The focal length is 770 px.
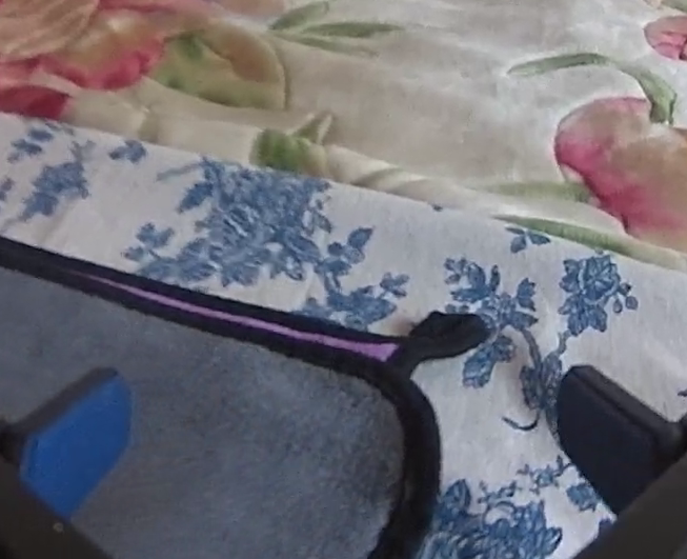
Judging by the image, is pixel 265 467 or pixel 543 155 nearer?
pixel 265 467

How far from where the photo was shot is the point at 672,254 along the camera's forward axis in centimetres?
30.9

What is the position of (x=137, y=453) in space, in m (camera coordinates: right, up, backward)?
(-0.056, -0.048, -0.205)

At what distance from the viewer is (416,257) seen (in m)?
0.287

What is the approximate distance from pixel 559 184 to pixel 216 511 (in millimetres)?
240

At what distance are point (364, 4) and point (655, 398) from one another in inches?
14.82

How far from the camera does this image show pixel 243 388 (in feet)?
0.741

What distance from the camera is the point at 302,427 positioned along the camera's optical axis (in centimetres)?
21.6

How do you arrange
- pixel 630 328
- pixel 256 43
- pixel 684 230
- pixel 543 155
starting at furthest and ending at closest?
pixel 256 43 > pixel 543 155 > pixel 684 230 > pixel 630 328

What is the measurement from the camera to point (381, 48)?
46.6 centimetres

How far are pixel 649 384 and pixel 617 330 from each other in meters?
0.031

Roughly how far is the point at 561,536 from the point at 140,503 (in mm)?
111

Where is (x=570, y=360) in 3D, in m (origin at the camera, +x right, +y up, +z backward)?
(0.075, -0.028, -0.250)

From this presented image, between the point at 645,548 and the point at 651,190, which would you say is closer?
the point at 645,548

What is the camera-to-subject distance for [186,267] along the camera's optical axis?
283 millimetres

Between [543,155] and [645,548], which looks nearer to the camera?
[645,548]

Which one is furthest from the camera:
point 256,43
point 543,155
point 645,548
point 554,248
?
point 256,43

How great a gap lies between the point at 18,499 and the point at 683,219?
0.332 metres

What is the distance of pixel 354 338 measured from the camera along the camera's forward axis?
0.810 ft

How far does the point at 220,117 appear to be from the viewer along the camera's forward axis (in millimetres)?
406

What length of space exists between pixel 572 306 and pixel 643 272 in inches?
1.34

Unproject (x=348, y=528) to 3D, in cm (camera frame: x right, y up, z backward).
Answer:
(0.1, -6.3, -19.0)

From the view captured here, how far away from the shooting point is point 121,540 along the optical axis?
0.599ft
